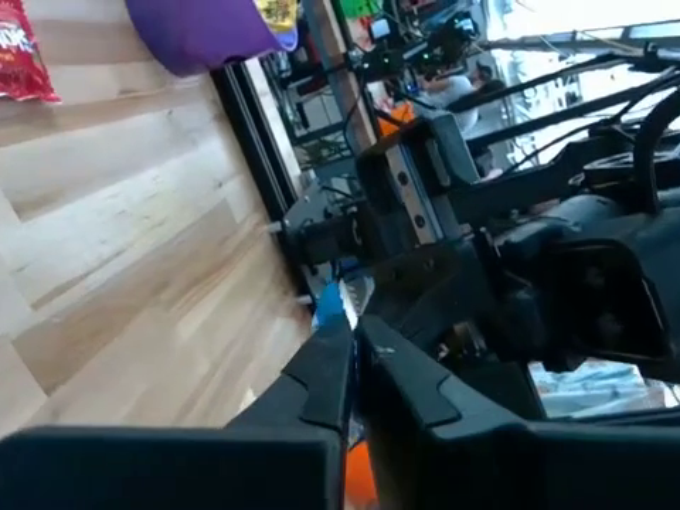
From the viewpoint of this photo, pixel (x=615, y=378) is 2.720 metres away.
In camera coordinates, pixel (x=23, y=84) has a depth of 0.267 metres.
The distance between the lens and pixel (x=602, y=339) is 0.184 metres.
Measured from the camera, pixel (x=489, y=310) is 0.187 metres away.
